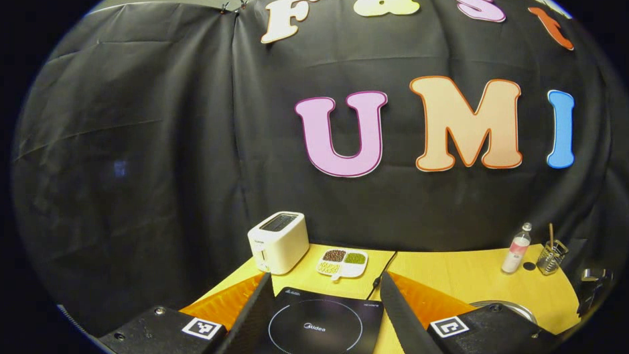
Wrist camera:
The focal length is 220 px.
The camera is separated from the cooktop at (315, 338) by 31.0 cm.
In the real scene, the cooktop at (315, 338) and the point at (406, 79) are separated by 74.6 cm, point to point.
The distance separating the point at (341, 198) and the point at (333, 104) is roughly 33.4 cm.
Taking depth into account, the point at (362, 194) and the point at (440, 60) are 52.8 cm apart.
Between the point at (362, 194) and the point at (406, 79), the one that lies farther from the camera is the point at (362, 194).
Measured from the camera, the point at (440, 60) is 44.5 cm away.
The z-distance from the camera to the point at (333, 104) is 60.4 cm.
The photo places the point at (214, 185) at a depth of 76.0 cm.
